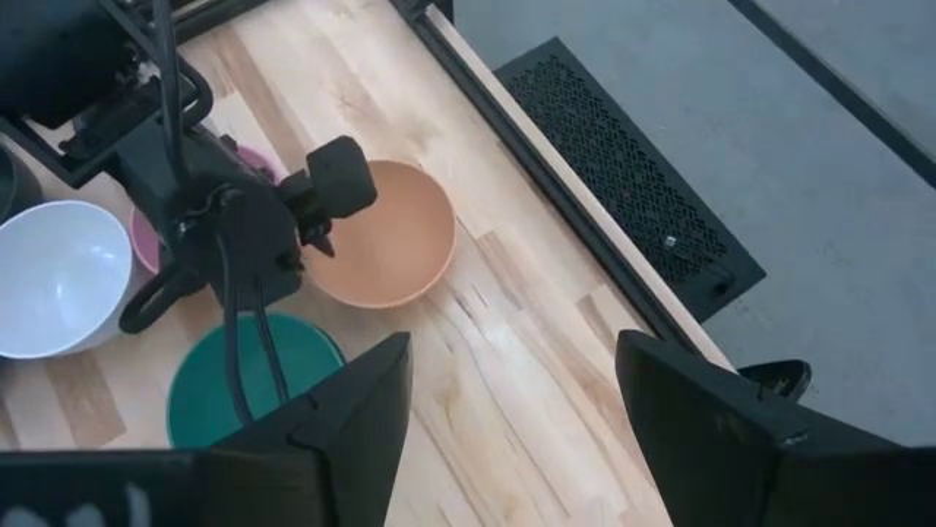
Measured along the approach axis, the fingertips are short of the orange bowl near x=379, y=233 by 40.0 centimetres.
In this image, the orange bowl near x=379, y=233 sits on the gripper's left.
